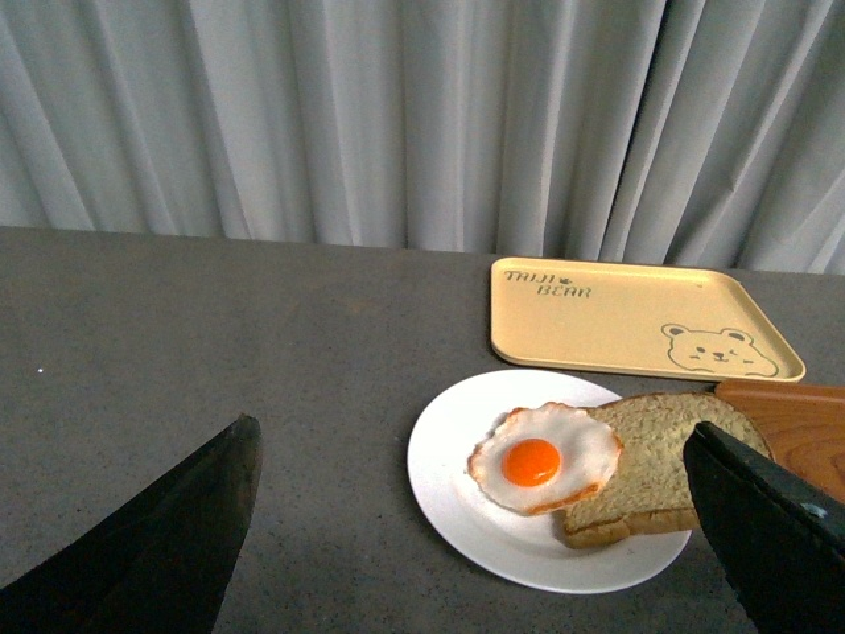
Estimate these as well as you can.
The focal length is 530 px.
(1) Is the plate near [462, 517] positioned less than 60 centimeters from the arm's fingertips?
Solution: Yes.
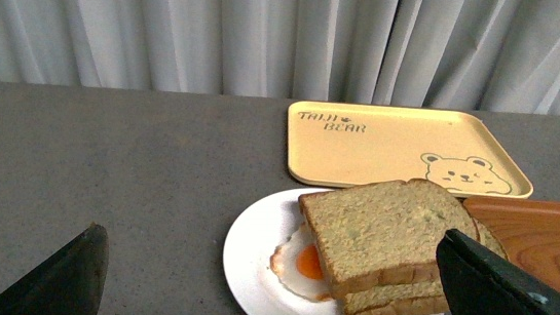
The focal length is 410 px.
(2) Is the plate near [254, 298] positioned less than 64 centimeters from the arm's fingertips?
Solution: Yes.
